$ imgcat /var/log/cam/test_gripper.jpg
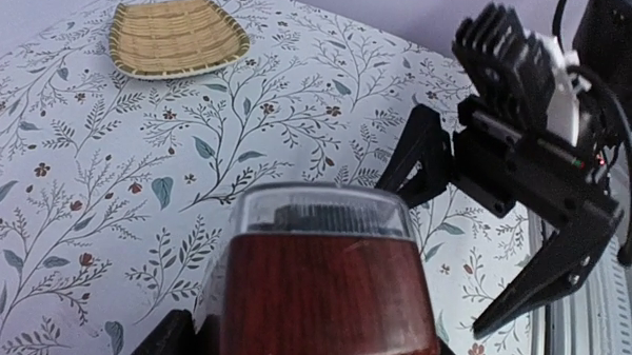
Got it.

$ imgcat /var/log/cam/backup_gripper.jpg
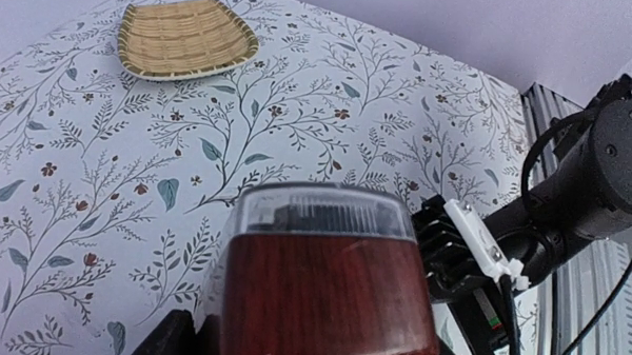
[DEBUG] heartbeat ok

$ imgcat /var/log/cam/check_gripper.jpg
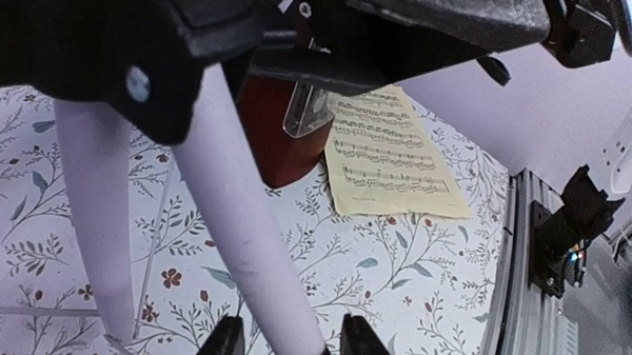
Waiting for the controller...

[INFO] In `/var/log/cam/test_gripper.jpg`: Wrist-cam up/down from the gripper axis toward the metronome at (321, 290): Up
